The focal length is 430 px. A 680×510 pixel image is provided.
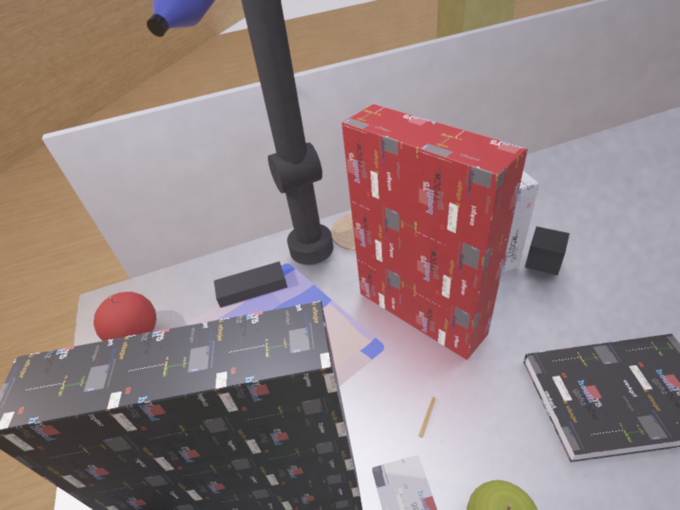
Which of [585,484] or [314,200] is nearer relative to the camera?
[585,484]

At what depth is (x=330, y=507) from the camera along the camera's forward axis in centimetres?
39.2

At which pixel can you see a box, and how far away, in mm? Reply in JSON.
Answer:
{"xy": [431, 220], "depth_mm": 453}

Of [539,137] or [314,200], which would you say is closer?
[314,200]

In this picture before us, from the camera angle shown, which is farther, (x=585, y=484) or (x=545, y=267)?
(x=545, y=267)

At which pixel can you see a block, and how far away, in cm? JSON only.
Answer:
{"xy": [249, 284], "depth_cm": 66.4}

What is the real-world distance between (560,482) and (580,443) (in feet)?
0.15

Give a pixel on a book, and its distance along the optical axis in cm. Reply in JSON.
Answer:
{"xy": [611, 395], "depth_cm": 48.1}

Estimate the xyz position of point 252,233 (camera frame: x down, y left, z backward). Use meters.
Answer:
(-0.056, 0.226, -1.113)

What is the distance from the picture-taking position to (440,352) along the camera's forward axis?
0.57m

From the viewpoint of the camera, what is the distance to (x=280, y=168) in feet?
1.95

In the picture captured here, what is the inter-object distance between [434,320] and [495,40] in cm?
78.7

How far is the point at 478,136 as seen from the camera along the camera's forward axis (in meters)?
0.41

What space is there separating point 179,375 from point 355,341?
0.37 meters

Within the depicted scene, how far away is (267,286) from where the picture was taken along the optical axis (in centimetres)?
66.6

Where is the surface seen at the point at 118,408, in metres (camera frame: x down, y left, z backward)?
(0.085, 0.122, -0.238)

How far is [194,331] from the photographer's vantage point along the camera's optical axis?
27.2 centimetres

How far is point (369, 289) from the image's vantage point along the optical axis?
2.058ft

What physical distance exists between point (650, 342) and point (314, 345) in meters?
0.48

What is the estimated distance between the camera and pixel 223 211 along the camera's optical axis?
1.04 metres
